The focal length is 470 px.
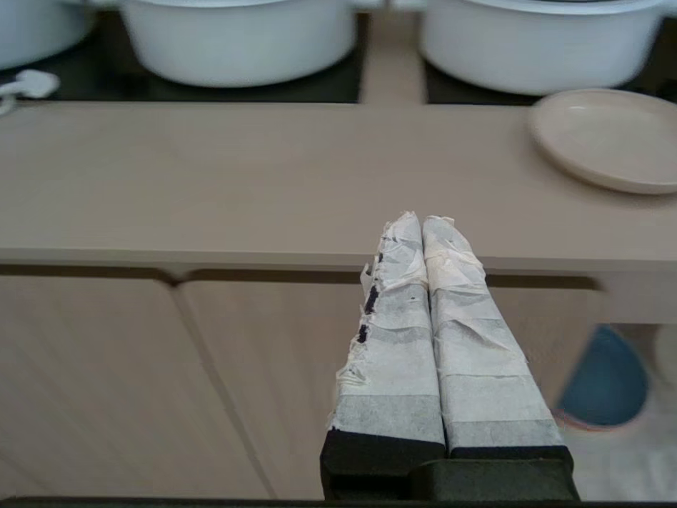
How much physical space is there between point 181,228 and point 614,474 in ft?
2.37

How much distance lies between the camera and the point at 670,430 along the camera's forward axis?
664 mm

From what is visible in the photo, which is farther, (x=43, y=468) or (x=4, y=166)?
(x=43, y=468)

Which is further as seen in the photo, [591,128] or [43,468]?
[43,468]

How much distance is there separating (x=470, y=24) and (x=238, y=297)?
413mm

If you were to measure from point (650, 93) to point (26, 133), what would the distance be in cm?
75.9

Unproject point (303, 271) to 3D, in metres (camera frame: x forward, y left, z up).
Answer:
(0.409, 0.029, -0.015)

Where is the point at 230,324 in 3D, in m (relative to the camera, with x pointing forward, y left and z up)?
(0.459, 0.103, -0.068)

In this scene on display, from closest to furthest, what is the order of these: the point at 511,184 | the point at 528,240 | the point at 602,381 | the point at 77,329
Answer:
the point at 528,240 → the point at 511,184 → the point at 77,329 → the point at 602,381

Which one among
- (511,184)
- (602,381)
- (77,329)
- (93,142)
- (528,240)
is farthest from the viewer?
(602,381)

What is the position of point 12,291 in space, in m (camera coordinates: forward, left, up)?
(0.455, 0.299, -0.035)

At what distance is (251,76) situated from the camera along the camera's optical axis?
0.59 meters

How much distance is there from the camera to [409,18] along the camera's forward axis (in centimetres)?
76.9

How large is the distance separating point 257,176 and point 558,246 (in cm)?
29.2

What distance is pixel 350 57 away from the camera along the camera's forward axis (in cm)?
67.1

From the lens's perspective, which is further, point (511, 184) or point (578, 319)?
point (511, 184)

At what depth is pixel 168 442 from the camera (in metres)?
0.67

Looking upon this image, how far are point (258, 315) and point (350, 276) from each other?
0.340 feet

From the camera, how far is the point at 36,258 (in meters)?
0.42

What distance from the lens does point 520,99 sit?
1.828ft

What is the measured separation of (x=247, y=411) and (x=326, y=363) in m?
0.16

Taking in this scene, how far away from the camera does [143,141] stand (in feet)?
1.76

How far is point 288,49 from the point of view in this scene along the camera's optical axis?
586 millimetres
